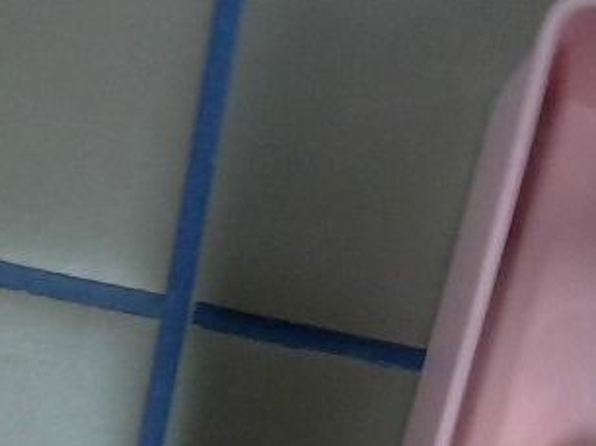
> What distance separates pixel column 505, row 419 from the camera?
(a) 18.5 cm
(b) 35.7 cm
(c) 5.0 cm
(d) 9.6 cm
b
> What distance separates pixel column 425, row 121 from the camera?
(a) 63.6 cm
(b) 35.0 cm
b
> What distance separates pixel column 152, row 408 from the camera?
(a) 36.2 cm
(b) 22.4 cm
a
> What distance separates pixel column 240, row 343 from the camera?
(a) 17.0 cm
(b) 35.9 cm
b
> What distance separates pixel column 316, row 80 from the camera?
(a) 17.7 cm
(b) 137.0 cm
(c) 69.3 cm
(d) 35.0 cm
d
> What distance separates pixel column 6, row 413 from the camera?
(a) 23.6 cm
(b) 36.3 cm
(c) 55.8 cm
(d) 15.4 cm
b
